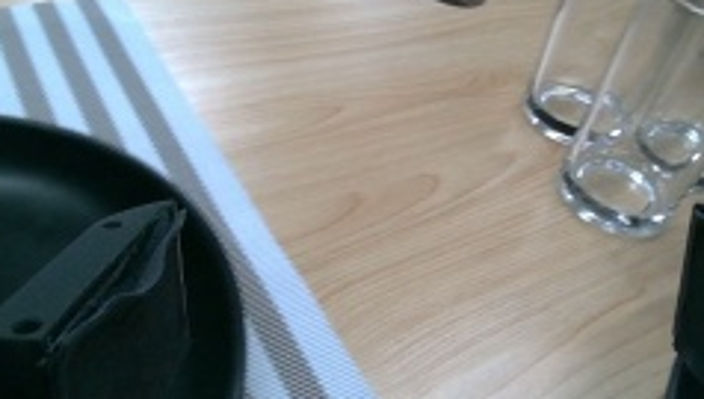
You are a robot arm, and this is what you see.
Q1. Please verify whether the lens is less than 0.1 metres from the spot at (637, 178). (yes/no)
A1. no

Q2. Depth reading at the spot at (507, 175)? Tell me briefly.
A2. It's roughly 0.316 metres from the lens.

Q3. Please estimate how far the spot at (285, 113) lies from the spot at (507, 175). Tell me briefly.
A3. They're about 0.115 metres apart.

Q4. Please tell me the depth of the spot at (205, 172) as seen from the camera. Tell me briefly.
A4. 0.285 metres.

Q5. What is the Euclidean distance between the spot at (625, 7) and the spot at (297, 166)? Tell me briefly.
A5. Around 0.164 metres.

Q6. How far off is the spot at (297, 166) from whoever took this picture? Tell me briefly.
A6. Its depth is about 0.298 metres.

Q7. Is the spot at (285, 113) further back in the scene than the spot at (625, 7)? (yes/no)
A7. yes

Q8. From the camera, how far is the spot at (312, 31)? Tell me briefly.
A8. It's about 0.387 metres away.

